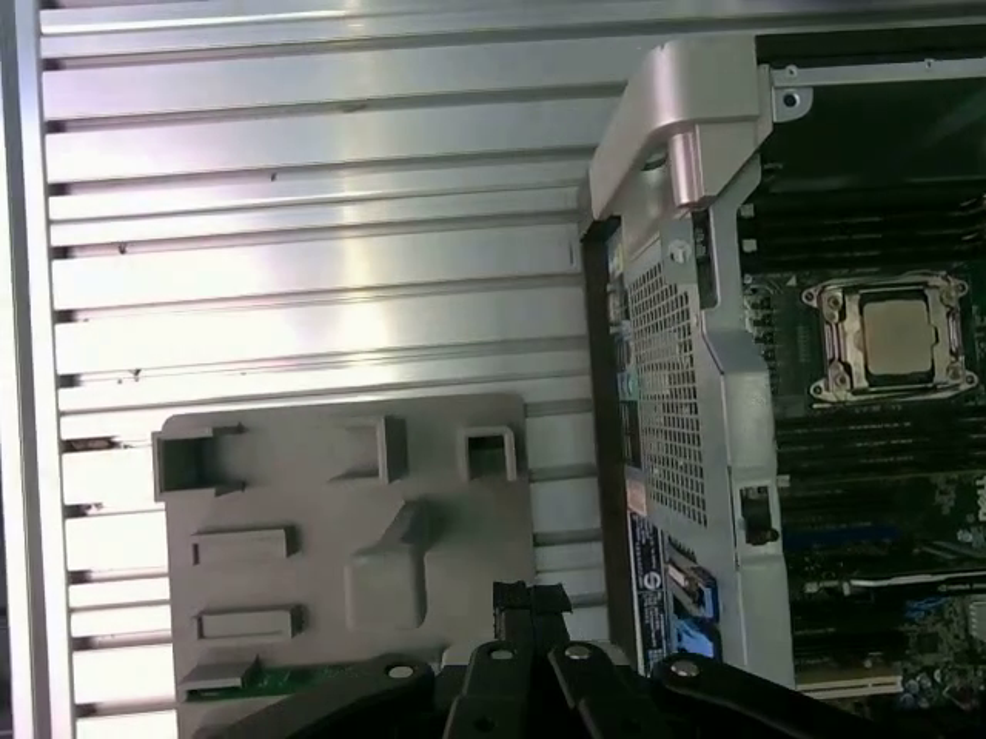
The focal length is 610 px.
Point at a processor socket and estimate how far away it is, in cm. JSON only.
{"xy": [891, 334], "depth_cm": 35.6}
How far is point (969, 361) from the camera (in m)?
0.363
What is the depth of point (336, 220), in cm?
37.6
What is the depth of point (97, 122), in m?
0.377
